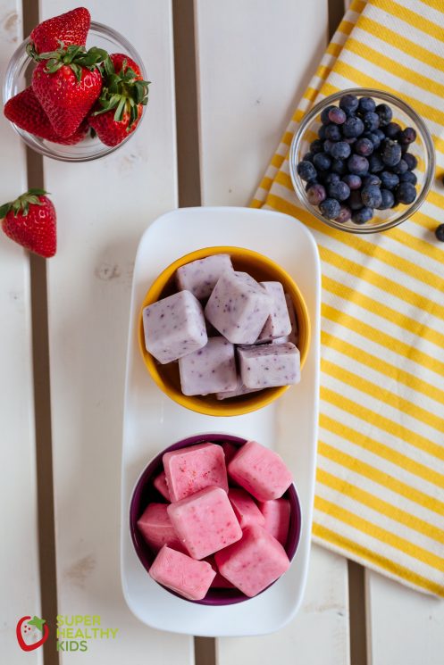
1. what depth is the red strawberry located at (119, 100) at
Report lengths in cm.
around 57.9 cm
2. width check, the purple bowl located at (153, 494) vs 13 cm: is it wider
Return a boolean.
false
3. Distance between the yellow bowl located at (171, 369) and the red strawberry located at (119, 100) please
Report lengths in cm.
around 16.5 cm
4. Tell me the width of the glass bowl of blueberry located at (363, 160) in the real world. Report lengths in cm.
around 9.1 cm
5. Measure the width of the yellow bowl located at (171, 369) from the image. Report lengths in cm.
around 10.3 cm
